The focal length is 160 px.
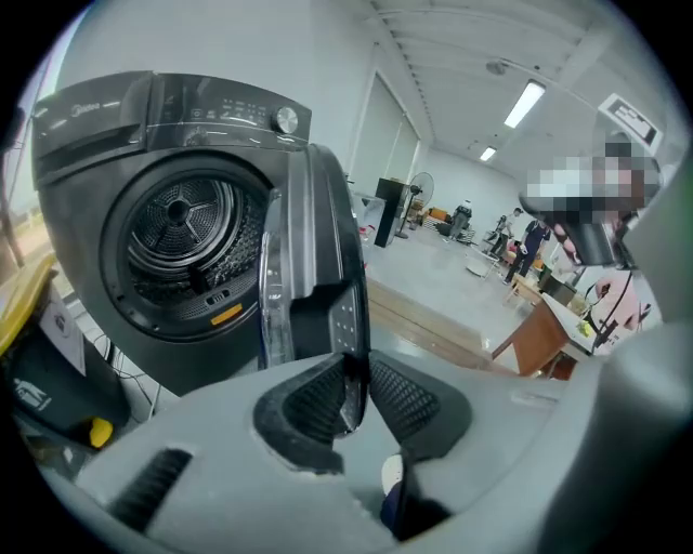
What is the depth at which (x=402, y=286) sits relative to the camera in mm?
1783

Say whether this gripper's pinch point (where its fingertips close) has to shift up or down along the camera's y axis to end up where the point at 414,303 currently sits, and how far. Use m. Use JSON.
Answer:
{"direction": "down", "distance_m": 0.198}

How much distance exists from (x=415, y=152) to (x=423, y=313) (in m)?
4.809

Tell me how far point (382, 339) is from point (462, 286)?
191.8 cm

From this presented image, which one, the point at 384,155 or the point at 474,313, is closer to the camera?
the point at 474,313

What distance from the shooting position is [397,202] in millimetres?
2246

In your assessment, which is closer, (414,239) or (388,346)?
(388,346)

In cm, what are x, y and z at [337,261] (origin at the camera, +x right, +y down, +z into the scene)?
(-0.8, -0.9, 10.7)

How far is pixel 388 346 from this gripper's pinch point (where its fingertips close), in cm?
81.1

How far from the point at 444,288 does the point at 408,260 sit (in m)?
0.722

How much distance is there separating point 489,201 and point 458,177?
3.924 feet

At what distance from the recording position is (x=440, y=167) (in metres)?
4.187

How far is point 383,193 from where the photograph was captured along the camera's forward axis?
2299mm

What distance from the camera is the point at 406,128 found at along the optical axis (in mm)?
2764

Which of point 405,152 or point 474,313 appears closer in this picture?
point 474,313

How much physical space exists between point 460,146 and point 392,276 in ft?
15.692

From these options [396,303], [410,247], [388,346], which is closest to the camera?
[388,346]

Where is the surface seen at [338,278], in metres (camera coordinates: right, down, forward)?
(-0.008, 0.003, 0.107)

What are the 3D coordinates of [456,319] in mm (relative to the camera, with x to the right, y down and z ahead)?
(1074, 460, 1449)

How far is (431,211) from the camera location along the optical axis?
4.847m

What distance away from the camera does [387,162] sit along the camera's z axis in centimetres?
282.7

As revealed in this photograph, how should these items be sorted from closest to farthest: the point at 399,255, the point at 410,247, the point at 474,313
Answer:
the point at 474,313 → the point at 399,255 → the point at 410,247

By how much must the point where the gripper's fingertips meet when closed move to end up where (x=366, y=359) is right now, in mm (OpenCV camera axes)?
(3, 4, -8)

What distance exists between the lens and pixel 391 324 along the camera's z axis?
1.052 metres

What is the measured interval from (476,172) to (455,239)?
2203 mm

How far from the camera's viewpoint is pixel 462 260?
305.1cm
